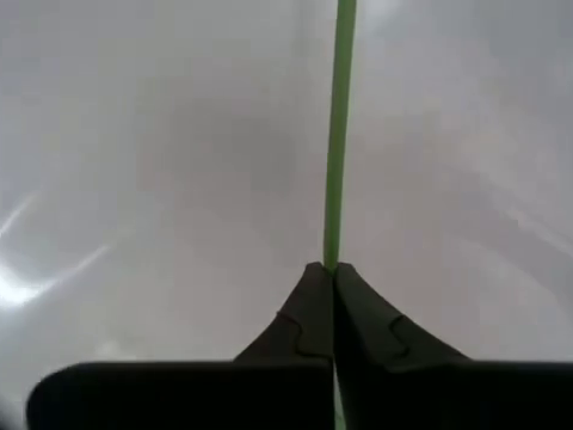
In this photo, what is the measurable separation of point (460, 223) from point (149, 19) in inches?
5.75

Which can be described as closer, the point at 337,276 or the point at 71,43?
the point at 337,276

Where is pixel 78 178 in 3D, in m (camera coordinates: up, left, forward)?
(0.015, 0.087, 0.162)

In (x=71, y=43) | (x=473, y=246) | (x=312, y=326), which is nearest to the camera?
(x=312, y=326)

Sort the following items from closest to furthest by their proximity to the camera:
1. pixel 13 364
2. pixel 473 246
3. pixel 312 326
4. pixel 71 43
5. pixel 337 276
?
pixel 312 326
pixel 337 276
pixel 71 43
pixel 473 246
pixel 13 364

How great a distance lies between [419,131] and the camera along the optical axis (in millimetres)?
151

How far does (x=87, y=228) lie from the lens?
17.0 cm

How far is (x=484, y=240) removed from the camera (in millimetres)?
166

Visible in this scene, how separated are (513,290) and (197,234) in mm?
145

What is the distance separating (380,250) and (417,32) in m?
0.09

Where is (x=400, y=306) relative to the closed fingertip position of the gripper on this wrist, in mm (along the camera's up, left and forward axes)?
(-24, -41, 70)

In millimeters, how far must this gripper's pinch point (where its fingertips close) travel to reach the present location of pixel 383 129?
72

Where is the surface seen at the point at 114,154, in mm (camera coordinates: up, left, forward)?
(24, 70, 158)

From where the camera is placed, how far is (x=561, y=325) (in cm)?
18.0

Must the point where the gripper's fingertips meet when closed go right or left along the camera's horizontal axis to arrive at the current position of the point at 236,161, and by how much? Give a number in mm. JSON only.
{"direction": "left", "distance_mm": 33}

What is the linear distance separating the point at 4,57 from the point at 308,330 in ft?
0.51

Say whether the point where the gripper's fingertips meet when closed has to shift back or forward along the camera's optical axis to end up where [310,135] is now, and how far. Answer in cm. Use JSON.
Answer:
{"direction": "forward", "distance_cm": 4.4}

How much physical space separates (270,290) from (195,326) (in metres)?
0.04

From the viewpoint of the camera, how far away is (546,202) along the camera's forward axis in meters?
0.16

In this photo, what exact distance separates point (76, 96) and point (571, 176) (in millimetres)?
200

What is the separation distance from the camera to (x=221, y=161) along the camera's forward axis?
158mm

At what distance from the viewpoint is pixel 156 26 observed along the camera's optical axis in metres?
0.14

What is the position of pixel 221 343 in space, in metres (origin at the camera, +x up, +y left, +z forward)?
(-0.063, 0.032, 0.189)

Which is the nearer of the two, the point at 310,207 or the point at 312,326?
the point at 312,326

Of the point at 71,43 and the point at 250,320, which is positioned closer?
the point at 71,43

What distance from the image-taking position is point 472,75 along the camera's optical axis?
14.2 cm

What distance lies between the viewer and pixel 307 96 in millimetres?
147
